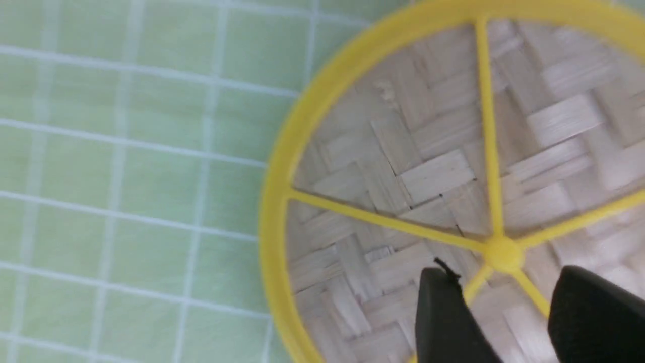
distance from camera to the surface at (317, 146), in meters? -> 0.235 m.
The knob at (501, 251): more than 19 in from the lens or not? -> No.
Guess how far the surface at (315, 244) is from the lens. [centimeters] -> 23.3 cm.
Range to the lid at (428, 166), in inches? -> 9.2 in.
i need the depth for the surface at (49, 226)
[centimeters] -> 27.0 cm.
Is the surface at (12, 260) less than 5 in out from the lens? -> No.
